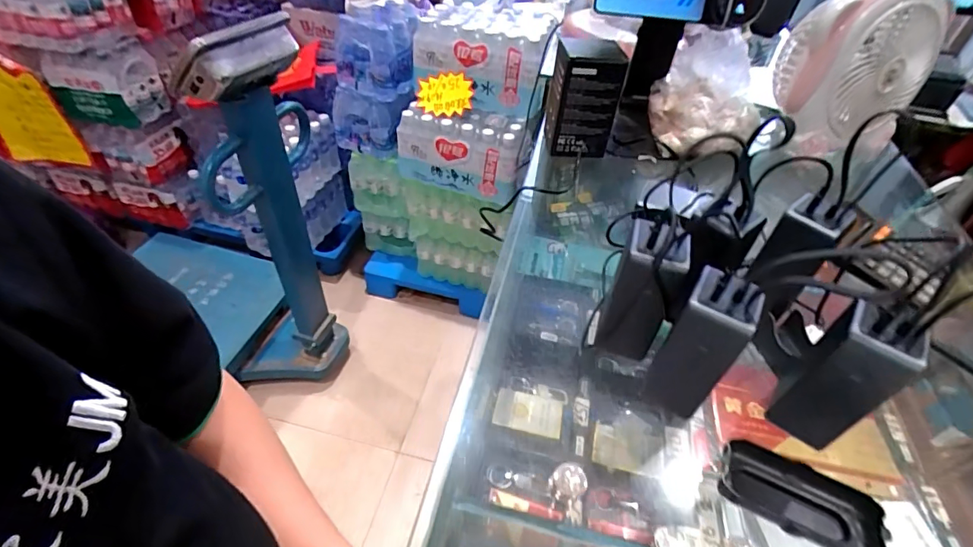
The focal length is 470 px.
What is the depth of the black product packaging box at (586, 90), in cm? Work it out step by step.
Endpoints: (596, 37), (571, 157)
Real size ~ 18.3 cm
Size in the image = sqrt((596 - 571)**2 + (157 - 37)**2) = 123 px
Depth = focal length * real size / size in the image = 470 * 18.3 / 123 = 69.9 cm
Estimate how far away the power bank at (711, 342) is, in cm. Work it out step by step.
Endpoints: (742, 279), (666, 411)
Real size ~ 12.3 cm
Size in the image = sqrt((742 - 666)**2 + (411 - 279)**2) = 152 px
Depth = focal length * real size / size in the image = 470 * 12.3 / 152 = 38.0 cm
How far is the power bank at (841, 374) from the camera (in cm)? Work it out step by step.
Endpoints: (753, 340), (929, 340)
Real size ~ 13.8 cm
Size in the image = 929 - 753 = 176 px
Depth = focal length * real size / size in the image = 470 * 13.8 / 176 = 36.9 cm
